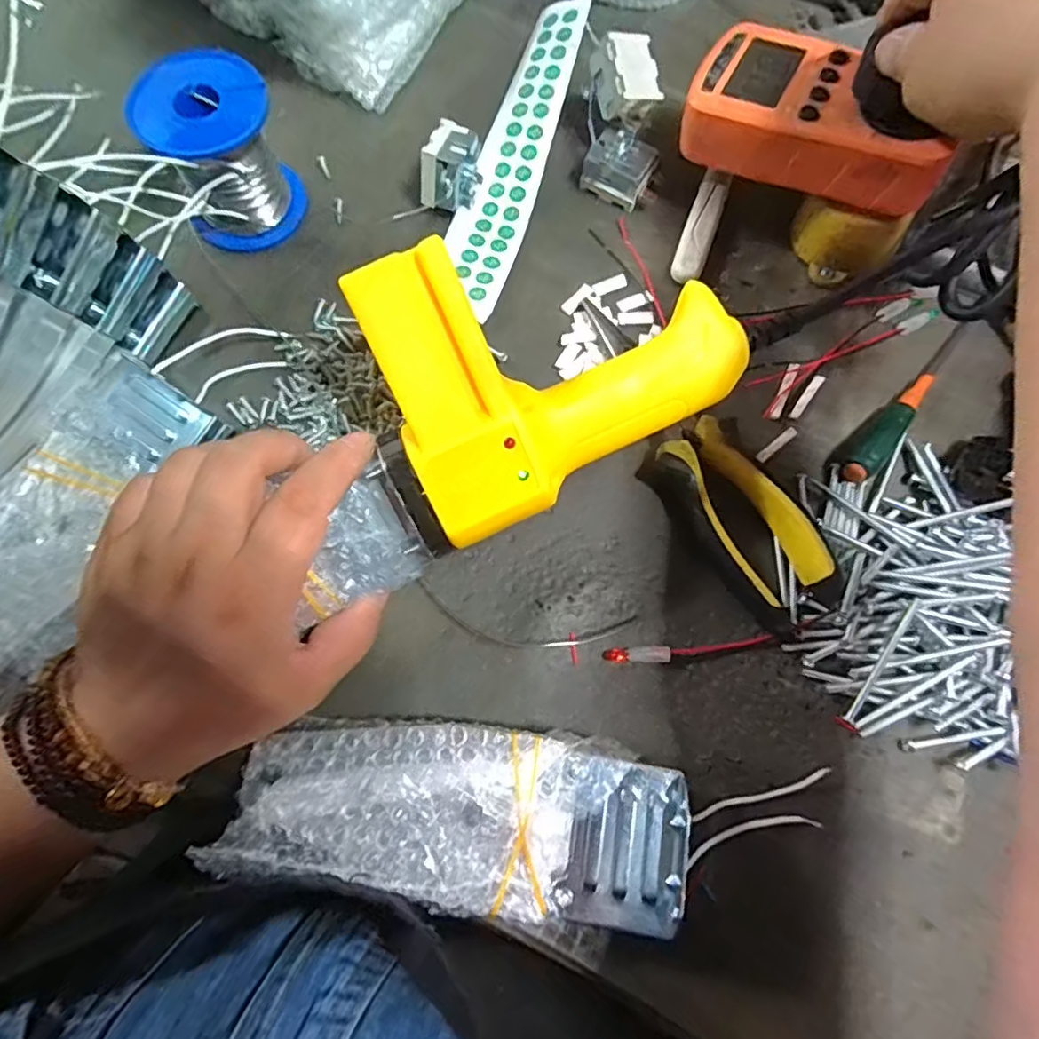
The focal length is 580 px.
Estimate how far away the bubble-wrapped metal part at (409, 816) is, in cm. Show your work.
Edges: (189, 853), (682, 917)
Actual size ≈ 19.8 cm
Size in the image = √((682 − 189)² + (917 − 853)²) = 497 px
Depth = focal length × actual size ÷ size in the image = 580 × 19.8 ÷ 497 = 23.1 cm
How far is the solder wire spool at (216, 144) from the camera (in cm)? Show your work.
Edges: (164, 57), (284, 242)
Actual size ≈ 11.7 cm
Size in the image = √((284 − 164)² + (242 − 57)²) = 221 px
Depth = focal length × actual size ÷ size in the image = 580 × 11.7 ÷ 221 = 30.7 cm
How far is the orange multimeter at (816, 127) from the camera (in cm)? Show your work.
Edges: (690, 81), (951, 158)
Actual size ≈ 13.8 cm
Size in the image = √((951 − 690)² + (158 − 81)²) = 272 px
Depth = focal length × actual size ÷ size in the image = 580 × 13.8 ÷ 272 = 29.4 cm
